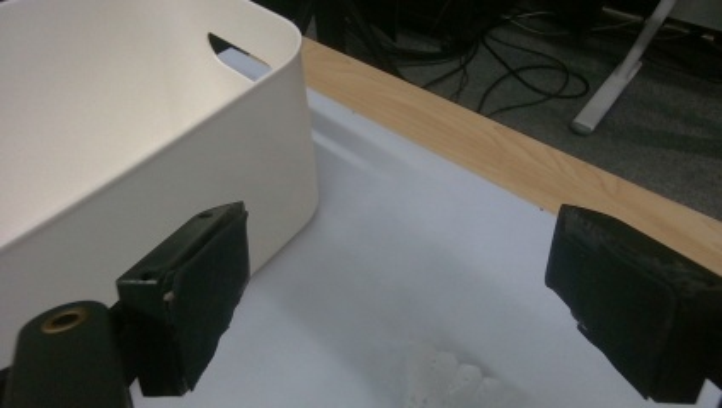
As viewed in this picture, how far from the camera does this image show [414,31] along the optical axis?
1482 mm

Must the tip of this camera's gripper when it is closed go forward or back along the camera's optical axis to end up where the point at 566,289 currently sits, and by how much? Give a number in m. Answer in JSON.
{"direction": "back", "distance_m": 0.027}

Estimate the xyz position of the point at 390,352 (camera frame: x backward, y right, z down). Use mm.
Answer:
(-238, 20, 96)

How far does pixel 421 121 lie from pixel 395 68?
3.583 feet

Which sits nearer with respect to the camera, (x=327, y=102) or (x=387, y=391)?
(x=387, y=391)

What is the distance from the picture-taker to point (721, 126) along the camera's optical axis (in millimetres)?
1225

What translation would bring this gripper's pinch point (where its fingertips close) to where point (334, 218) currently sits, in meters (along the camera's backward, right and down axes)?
(-0.187, -0.030, 0.006)

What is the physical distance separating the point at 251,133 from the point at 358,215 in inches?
5.45

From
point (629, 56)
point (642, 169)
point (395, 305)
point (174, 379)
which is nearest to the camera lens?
point (174, 379)

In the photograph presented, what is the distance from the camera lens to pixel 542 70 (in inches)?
56.70

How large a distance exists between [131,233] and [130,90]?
0.639 feet

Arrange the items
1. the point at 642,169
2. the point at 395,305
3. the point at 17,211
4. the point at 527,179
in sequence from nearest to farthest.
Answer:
1. the point at 395,305
2. the point at 17,211
3. the point at 527,179
4. the point at 642,169

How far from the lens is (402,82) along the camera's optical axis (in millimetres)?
438

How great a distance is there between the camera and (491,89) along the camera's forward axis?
1386 millimetres

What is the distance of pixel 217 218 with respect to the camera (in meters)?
0.08

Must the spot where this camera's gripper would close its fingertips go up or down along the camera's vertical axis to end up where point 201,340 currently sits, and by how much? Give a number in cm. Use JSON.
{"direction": "down", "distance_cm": 2.0}

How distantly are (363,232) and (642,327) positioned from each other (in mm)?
231

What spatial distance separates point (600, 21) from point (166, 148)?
1.92 meters

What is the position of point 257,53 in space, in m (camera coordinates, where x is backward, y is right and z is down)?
(-0.240, -0.067, -0.098)

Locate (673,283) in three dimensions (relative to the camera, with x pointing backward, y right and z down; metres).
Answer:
(-0.060, 0.051, 0.013)

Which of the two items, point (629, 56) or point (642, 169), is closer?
point (642, 169)

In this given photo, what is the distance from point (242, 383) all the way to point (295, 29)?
0.21m

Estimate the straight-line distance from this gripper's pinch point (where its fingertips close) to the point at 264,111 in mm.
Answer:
102

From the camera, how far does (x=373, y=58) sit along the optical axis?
1.39m

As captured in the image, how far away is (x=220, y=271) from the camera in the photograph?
7.8 centimetres

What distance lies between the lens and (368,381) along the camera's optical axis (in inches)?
8.96
